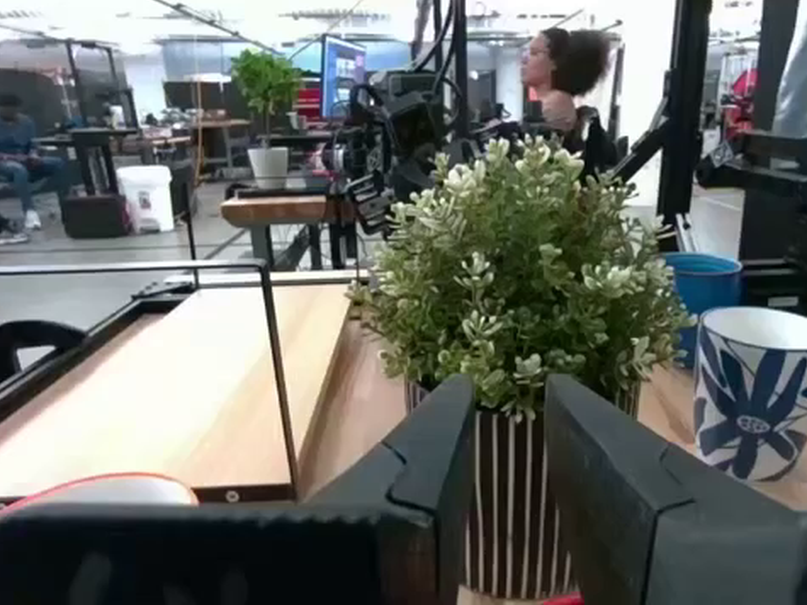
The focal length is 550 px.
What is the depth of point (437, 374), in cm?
25.2
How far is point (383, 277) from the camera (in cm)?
27.0
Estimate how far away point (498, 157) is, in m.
0.267
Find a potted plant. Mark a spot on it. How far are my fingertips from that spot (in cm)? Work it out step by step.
Where the fingertips would meet: at (516, 400), depth: about 11.0 cm
Potted plant: at (264, 72), depth: about 189.7 cm
Ahead = object depth - fingertip depth = 189.7 - 11.0 = 178.7 cm
Right of the fingertips: about -70.8 cm
Down from the fingertips: about -82.2 cm
Straight-line distance = sqrt(ahead^2 + right^2 + down^2) = sqrt(178.7^2 + (-70.8)^2 + (-82.2)^2) = 209.1 cm
